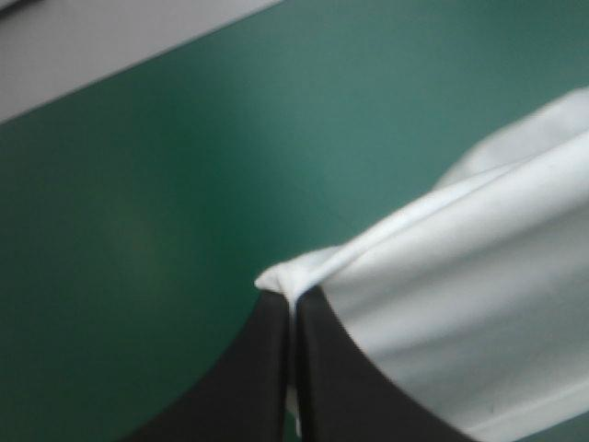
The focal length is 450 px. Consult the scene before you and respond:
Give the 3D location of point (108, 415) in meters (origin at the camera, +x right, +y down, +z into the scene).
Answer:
(-0.168, 0.200, 0.423)

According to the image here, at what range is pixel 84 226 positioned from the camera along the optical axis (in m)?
0.505

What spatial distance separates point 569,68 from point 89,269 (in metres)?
0.537

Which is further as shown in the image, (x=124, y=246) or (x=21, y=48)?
(x=21, y=48)

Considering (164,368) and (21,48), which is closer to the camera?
(164,368)

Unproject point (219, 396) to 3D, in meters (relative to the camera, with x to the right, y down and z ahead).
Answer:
(-0.011, 0.030, 0.069)

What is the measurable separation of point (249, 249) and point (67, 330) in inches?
7.90

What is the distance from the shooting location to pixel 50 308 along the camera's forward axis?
1.561 feet

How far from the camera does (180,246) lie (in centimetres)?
47.5

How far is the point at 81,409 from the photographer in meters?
0.430

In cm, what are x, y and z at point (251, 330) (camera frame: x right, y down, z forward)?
(-0.8, 2.6, 9.2)

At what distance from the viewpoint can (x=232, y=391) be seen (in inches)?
2.80

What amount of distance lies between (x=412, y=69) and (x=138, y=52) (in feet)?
5.025

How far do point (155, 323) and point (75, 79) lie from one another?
1.632m

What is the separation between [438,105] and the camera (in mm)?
481

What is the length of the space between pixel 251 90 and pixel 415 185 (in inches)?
8.65

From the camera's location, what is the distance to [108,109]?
22.11 inches

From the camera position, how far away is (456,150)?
45.8 centimetres

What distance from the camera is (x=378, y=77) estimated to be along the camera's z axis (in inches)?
19.96

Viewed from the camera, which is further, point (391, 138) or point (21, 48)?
point (21, 48)

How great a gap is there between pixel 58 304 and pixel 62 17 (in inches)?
72.42
